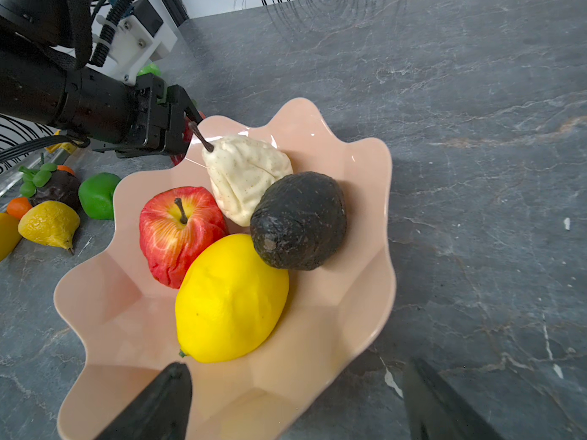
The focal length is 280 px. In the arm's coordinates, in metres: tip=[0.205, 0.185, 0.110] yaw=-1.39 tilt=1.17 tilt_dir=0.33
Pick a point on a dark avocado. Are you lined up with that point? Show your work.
Dark avocado: pixel (300, 214)
Where the gripper would land if it went straight down: (349, 409)
Error right in the picture ≈ -0.001 m
Error up in the picture ≈ 0.075 m
Picture right, in the arm's axes = (cos(yaw), sin(yaw)) = (cos(-1.39), sin(-1.39)) = (0.180, -0.984)
Picture up, in the arm's axes = (-sin(yaw), cos(yaw)) = (0.984, 0.180)
Move = error right × picture right + error up × picture up = -0.001 × (0.180, -0.984) + 0.075 × (0.984, 0.180) = (0.074, 0.014) m
Target = tip + move = (0.205, 0.185) + (0.074, 0.014) = (0.279, 0.199) m
Distance to move = √(0.074² + 0.014²) = 0.075 m
Lined up (within 0.02 m)? 0.075 ≥ 0.02, so no
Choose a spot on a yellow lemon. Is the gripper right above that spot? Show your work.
Yellow lemon: pixel (232, 295)
Where the gripper would land if it went straight down: (349, 409)
Error right in the picture ≈ -0.053 m
Error up in the picture ≈ 0.051 m
Picture right, in the arm's axes = (cos(yaw), sin(yaw)) = (cos(-1.39), sin(-1.39)) = (0.180, -0.984)
Picture up, in the arm's axes = (-sin(yaw), cos(yaw)) = (0.984, 0.180)
Move = error right × picture right + error up × picture up = -0.053 × (0.180, -0.984) + 0.051 × (0.984, 0.180) = (0.041, 0.061) m
Target = tip + move = (0.205, 0.185) + (0.041, 0.061) = (0.246, 0.246) m
Distance to move = √(0.041² + 0.061²) = 0.073 m
Lined up (within 0.02 m)? 0.073 ≥ 0.02, so no
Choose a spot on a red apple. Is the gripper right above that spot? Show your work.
Red apple: pixel (181, 226)
Where the gripper would land if it went straight down: (349, 409)
Error right in the picture ≈ -0.094 m
Error up in the picture ≈ 0.101 m
Picture right, in the arm's axes = (cos(yaw), sin(yaw)) = (cos(-1.39), sin(-1.39)) = (0.180, -0.984)
Picture up, in the arm's axes = (-sin(yaw), cos(yaw)) = (0.984, 0.180)
Move = error right × picture right + error up × picture up = -0.094 × (0.180, -0.984) + 0.101 × (0.984, 0.180) = (0.082, 0.111) m
Target = tip + move = (0.205, 0.185) + (0.082, 0.111) = (0.287, 0.296) m
Distance to move = √(0.082² + 0.111²) = 0.138 m
Lined up (within 0.02 m)? 0.138 ≥ 0.02, so no
